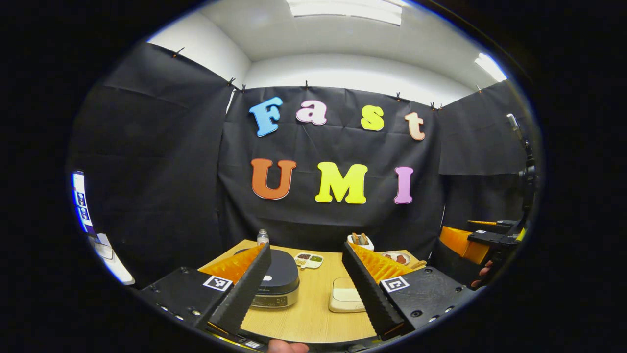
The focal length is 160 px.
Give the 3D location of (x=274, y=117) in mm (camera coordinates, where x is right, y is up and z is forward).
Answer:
(-288, 528, 1074)

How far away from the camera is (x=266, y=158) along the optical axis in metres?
1.05

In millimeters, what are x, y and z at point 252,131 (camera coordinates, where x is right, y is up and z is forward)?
(-458, 409, 1078)

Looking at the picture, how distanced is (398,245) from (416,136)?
91.5 centimetres

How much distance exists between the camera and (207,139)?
0.88 meters

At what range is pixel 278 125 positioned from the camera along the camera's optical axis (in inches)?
42.18

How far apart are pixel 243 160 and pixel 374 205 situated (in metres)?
0.98

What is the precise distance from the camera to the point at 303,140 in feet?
3.46

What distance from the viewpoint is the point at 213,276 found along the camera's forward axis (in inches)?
2.44

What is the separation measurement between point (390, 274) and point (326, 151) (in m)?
1.00

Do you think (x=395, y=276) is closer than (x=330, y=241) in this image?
Yes

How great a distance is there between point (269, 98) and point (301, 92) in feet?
0.88

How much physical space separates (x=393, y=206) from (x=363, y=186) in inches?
10.52

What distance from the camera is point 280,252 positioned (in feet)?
1.63

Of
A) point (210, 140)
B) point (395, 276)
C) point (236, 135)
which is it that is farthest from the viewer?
point (236, 135)

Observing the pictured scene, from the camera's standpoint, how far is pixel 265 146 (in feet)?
3.49

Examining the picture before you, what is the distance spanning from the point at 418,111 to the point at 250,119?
1.38 m

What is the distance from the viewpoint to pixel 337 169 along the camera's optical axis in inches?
40.43

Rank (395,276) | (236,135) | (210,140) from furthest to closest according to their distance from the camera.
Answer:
1. (236,135)
2. (210,140)
3. (395,276)

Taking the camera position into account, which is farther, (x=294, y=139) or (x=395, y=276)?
(x=294, y=139)

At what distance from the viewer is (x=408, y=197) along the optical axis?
3.019 feet

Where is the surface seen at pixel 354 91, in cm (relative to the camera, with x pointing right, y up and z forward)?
(34.1, 80.3, 104.7)
